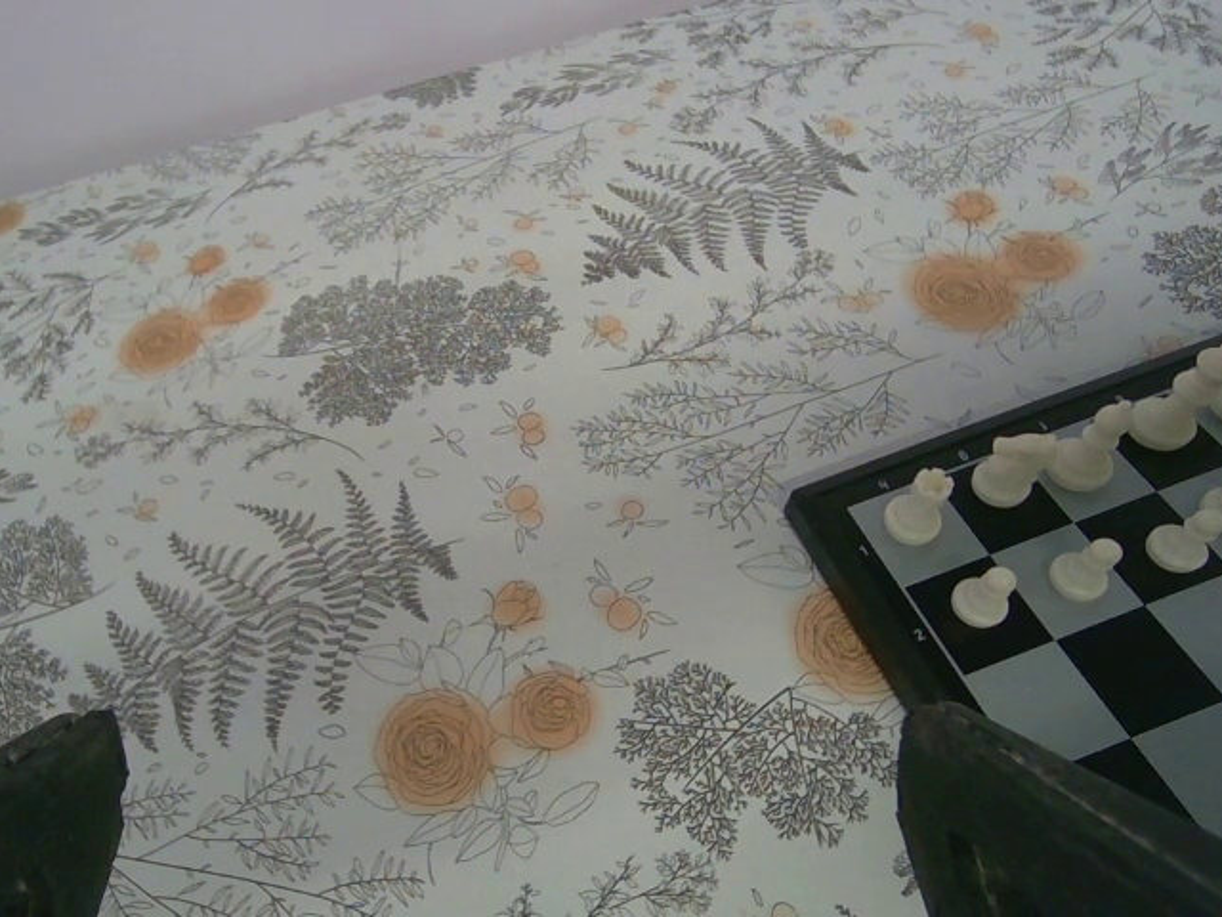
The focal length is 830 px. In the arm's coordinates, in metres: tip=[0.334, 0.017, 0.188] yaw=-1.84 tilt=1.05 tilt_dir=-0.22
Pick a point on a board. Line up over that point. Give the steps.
Board: pixel (1142, 679)
Spot straight below the gripper: below the image
Offset right in the image ≈ 0.175 m
Offset up in the image ≈ 0.059 m
Image right, in the arm's axes = (cos(yaw), sin(yaw)) = (cos(-1.84), sin(-1.84)) = (-0.266, -0.964)
Image up, in the arm's axes = (-sin(yaw), cos(yaw)) = (0.964, -0.266)
Move = offset right × image right + offset up × image up = 0.175 × (-0.266, -0.964) + 0.059 × (0.964, -0.266) = (0.010, -0.184) m
New position = tip + move = (0.334, 0.017) + (0.010, -0.184) = (0.344, -0.167) m
Length of the move = √(0.010² + (-0.184)²) = 0.184 m
Lined up before moving (within 0.02 m)? 0.184 ≥ 0.02, so no
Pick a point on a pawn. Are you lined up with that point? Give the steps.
Pawn: pixel (1079, 572)
Spot straight below the gripper: below the image
Offset right in the image ≈ 0.166 m
Offset up in the image ≈ 0.091 m
Image right, in the arm's axes = (cos(yaw), sin(yaw)) = (cos(-1.84), sin(-1.84)) = (-0.266, -0.964)
Image up, in the arm's axes = (-sin(yaw), cos(yaw)) = (0.964, -0.266)
Move = offset right × image right + offset up × image up = 0.166 × (-0.266, -0.964) + 0.091 × (0.964, -0.266) = (0.044, -0.184) m
New position = tip + move = (0.334, 0.017) + (0.044, -0.184) = (0.378, -0.167) m
Length of the move = √(0.044² + (-0.184)²) = 0.189 m
Lined up (within 0.02 m)? 0.189 ≥ 0.02, so no
